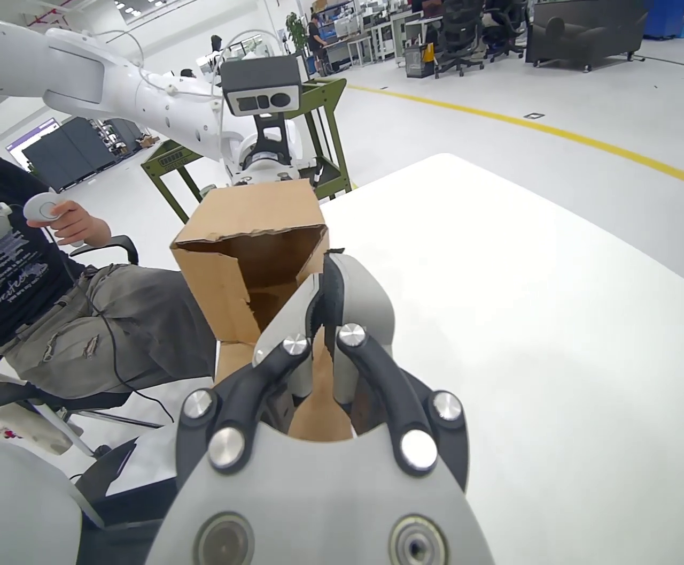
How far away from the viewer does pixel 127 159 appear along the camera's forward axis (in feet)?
12.68

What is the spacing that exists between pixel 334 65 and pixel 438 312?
611.2 centimetres

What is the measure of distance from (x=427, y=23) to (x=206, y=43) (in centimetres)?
379.4

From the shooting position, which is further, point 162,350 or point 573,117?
point 573,117

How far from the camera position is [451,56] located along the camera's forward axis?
331.3 centimetres

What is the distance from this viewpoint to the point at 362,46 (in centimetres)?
460.8

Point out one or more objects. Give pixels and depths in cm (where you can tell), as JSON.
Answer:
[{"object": "olive-green metal rack", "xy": [173, 159], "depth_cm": 77.1}, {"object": "potted plant", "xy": [292, 23], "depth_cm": 439.9}, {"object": "dark sofa", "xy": [583, 27]}]

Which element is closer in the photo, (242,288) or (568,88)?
(242,288)

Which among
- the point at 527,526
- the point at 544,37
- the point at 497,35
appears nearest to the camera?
the point at 527,526

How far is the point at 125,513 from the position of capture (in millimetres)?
534

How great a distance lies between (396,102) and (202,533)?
3908 millimetres

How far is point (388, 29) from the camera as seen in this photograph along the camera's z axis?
416.8 centimetres

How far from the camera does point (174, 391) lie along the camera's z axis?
1.04 m

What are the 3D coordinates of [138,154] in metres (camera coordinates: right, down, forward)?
(-3.021, -1.855, 3.951)

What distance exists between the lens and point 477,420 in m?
0.24

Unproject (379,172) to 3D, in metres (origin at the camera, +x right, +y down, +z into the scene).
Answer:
(0.391, -0.785, 1.998)

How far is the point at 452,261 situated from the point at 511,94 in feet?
10.29

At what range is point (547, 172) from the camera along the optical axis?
4.669 feet
